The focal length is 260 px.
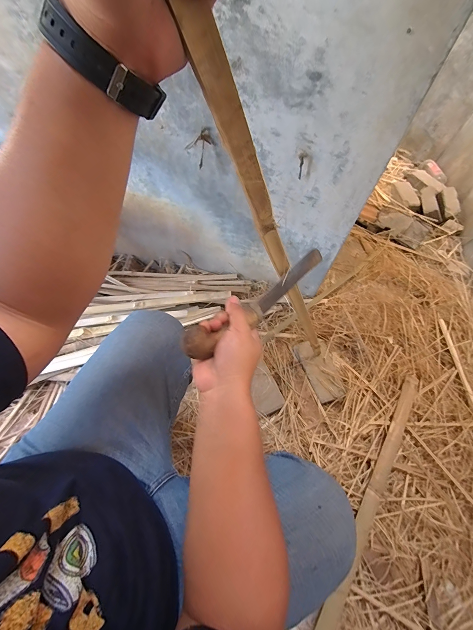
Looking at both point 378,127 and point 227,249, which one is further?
point 227,249

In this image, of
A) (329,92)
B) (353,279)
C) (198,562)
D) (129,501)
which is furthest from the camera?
(353,279)

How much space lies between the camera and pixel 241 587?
0.754 ft

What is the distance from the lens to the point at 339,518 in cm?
34.9

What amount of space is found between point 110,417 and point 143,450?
0.076 meters

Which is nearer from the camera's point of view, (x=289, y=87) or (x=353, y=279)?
(x=289, y=87)

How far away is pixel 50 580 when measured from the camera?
0.211 metres

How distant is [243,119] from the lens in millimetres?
219

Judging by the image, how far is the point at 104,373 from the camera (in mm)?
442

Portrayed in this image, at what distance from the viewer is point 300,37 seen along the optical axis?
17.47 inches

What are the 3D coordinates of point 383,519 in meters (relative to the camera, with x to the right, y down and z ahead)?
(0.379, 0.528, 0.661)

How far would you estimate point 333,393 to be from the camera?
81.8cm

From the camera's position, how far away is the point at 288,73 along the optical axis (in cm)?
48.7

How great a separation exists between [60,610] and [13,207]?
311mm

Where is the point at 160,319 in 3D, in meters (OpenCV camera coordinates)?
(-0.150, 0.008, 0.505)

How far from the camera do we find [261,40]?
0.458 m

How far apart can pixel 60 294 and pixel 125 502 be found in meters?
0.261

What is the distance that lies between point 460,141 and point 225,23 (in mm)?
1650

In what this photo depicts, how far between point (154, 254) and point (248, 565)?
101.2 centimetres

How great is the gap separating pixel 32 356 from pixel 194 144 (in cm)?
63.3

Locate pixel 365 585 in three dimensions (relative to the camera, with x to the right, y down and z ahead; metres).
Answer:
(0.299, 0.628, 0.594)

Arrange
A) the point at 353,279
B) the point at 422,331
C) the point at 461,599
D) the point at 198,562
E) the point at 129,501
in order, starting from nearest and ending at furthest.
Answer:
the point at 198,562, the point at 129,501, the point at 461,599, the point at 422,331, the point at 353,279

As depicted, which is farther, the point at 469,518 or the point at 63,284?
the point at 469,518
